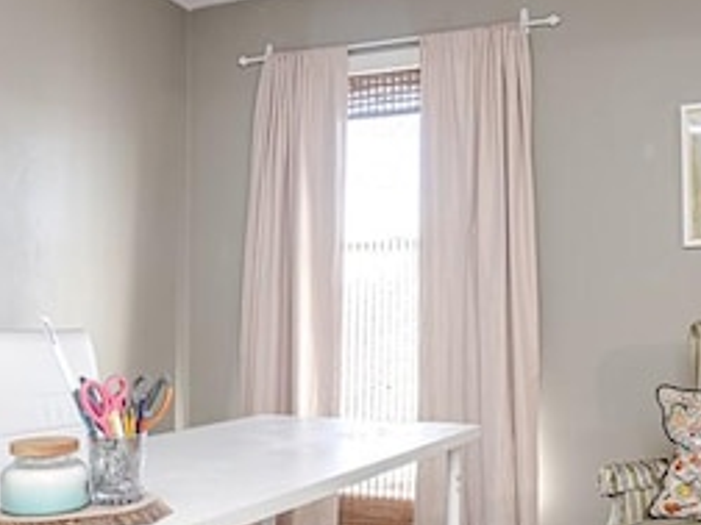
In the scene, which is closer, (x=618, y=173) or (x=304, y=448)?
(x=304, y=448)

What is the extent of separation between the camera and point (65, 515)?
55.1 inches

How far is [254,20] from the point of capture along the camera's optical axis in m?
4.03

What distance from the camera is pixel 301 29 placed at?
3907mm

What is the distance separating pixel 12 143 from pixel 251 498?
2.10 m

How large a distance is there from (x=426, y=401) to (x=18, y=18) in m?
1.99

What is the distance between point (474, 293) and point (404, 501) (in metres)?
0.91

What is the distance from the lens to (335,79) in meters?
3.75

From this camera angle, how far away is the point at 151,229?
3899 mm

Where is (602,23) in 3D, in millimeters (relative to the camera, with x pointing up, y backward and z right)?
(881, -3314, 941)

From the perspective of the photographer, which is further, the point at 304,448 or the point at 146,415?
the point at 304,448

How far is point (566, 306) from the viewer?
10.8ft

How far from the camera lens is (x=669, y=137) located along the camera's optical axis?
3.17m

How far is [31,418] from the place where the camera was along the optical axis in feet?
7.40

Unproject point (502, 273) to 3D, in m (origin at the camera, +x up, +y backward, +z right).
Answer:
(-0.05, -3.30, 0.57)

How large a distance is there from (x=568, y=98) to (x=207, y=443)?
6.33 feet

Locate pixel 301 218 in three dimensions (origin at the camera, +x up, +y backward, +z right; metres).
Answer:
(0.17, -3.74, -0.19)

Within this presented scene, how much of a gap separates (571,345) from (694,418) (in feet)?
2.61

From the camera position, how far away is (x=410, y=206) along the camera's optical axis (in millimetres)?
3639

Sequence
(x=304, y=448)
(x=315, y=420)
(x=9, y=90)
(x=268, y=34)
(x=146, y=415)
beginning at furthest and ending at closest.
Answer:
(x=268, y=34)
(x=9, y=90)
(x=315, y=420)
(x=304, y=448)
(x=146, y=415)

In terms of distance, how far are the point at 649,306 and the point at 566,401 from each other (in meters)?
0.47

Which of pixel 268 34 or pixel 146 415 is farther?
pixel 268 34

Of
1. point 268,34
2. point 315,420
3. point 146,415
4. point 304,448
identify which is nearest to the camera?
point 146,415
